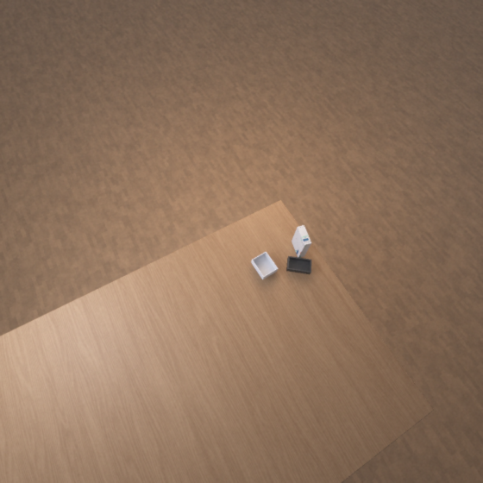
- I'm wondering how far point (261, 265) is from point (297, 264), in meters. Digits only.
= 0.110
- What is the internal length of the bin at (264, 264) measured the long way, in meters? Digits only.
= 0.060
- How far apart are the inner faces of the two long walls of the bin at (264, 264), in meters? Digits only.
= 0.048
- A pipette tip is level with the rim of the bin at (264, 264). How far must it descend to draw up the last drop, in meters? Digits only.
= 0.023
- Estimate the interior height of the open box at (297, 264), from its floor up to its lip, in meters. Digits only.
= 0.015
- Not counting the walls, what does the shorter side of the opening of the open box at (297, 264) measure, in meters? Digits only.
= 0.035
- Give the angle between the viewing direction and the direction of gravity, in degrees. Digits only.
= 25
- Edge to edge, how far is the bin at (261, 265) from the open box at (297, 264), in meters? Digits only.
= 0.029
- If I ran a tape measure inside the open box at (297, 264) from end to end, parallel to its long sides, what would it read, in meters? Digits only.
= 0.064
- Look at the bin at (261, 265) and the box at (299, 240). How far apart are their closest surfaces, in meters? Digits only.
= 0.081
